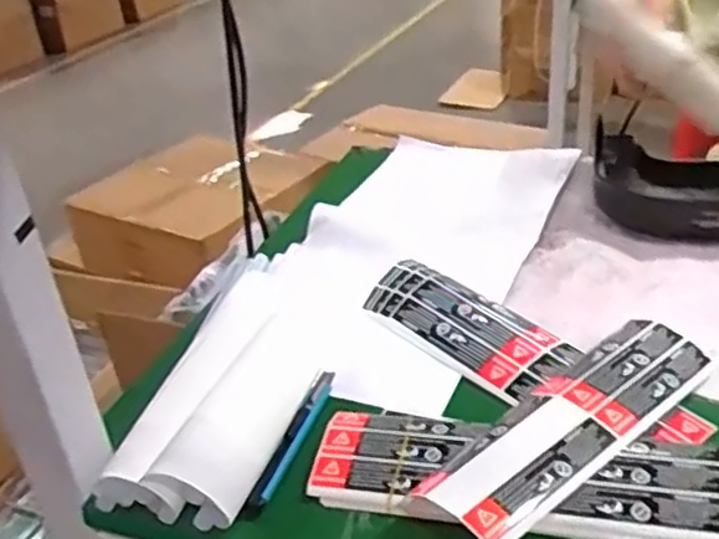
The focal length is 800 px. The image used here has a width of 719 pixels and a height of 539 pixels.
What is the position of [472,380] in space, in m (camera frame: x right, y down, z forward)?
(0.083, 0.081, 0.581)

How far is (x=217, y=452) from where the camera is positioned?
50.5 cm

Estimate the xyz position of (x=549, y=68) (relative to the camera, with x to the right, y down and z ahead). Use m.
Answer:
(0.516, -0.543, 2.190)

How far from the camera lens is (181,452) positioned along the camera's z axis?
1.621ft

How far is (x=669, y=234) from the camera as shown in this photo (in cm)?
72.7

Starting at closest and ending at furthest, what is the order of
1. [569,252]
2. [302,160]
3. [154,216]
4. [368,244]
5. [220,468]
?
1. [220,468]
2. [569,252]
3. [368,244]
4. [154,216]
5. [302,160]

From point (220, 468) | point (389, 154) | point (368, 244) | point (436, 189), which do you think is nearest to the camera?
point (220, 468)

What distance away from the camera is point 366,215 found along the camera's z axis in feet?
2.706

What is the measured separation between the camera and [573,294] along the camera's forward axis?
25.21 inches

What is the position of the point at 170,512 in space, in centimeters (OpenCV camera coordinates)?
(-11.6, 14.9, 48.7)

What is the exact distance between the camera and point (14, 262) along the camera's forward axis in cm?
43.9

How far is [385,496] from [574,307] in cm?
23.7

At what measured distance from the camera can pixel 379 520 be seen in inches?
18.73

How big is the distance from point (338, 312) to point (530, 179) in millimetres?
314

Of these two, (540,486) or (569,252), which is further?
(569,252)

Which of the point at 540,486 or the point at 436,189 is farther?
the point at 436,189

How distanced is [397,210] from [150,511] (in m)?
0.436

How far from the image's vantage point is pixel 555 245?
0.709 meters

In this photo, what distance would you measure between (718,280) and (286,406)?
361 millimetres

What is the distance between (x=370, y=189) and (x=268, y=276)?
23.6 cm

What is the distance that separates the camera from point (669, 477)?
45.8 cm

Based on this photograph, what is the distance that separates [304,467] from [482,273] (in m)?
0.326

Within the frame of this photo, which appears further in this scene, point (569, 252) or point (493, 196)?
point (493, 196)
